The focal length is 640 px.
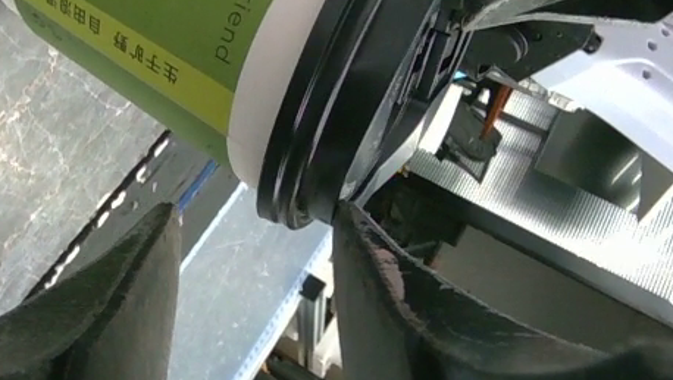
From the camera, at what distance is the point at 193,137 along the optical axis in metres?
0.146

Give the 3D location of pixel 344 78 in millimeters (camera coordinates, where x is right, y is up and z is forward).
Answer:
(1, 22, 123)

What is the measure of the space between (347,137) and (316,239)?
63.0cm

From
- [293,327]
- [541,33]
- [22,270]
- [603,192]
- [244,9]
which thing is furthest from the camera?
[603,192]

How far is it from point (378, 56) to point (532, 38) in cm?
27.8

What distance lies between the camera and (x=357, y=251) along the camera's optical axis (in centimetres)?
11.1

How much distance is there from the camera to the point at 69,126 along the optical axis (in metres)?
0.236

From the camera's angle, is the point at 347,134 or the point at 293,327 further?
the point at 293,327

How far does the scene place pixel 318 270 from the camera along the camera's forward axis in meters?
0.846

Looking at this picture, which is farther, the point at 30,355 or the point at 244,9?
the point at 244,9

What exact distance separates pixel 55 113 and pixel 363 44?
0.150m

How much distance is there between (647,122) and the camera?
40.3cm

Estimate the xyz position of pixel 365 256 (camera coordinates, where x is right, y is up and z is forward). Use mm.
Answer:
(4, -11, 106)

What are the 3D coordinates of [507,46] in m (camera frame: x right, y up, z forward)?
(0.097, 0.083, 0.370)

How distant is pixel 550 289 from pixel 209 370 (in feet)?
13.009

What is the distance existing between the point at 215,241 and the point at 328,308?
0.525m

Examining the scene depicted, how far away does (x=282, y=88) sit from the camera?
0.406 feet

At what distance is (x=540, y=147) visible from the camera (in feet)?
14.146

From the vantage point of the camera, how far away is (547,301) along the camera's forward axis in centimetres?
427.8

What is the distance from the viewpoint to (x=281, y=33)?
12.2 cm

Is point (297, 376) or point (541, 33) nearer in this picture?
point (541, 33)

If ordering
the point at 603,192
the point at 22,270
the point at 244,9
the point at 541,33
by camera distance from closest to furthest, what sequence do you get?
the point at 244,9, the point at 22,270, the point at 541,33, the point at 603,192

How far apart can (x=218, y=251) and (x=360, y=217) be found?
34.7 cm
